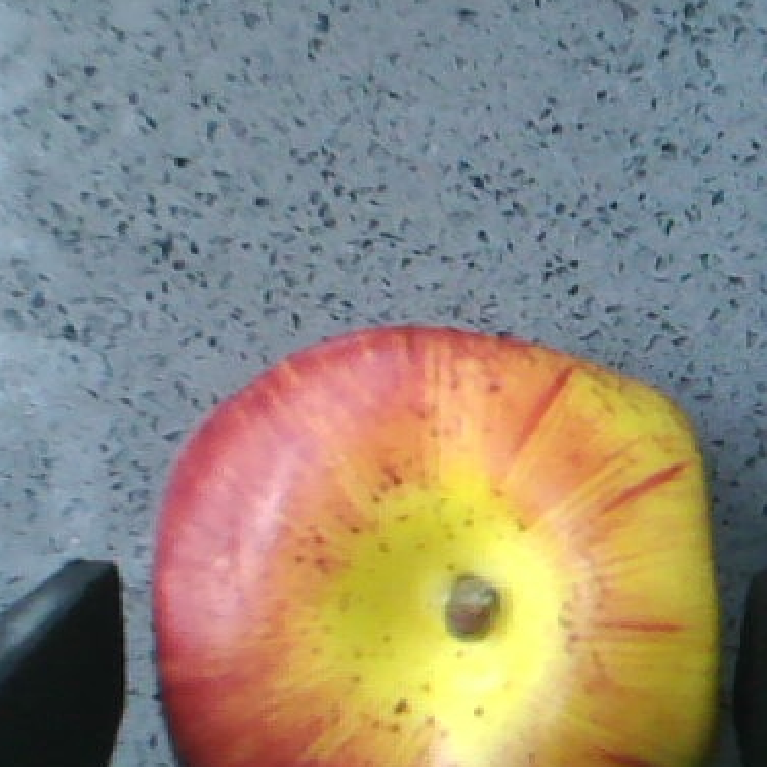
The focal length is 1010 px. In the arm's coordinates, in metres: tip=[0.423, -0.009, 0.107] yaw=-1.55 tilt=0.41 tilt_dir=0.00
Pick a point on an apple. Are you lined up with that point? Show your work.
Apple: pixel (437, 603)
Where the gripper would land: (438, 639)
Offset right in the picture ~ -0.001 m
Offset up in the picture ~ 0.007 m
Picture right, in the arm's axes = (cos(yaw), sin(yaw)) = (cos(-1.55), sin(-1.55)) = (0.021, -1.000)
Picture up, in the arm's axes = (-sin(yaw), cos(yaw)) = (1.000, 0.021)
Move = offset right * picture right + offset up * picture up = -0.001 * (0.021, -1.000) + 0.007 * (1.000, 0.021) = (0.007, 0.001) m
Goal = tip + move = (0.423, -0.009) + (0.007, 0.001) = (0.430, -0.008) m
Length of the move = sqrt(0.007**2 + 0.001**2) = 0.007 m
Lined up (within 0.02 m)? 0.007 < 0.02, so yes
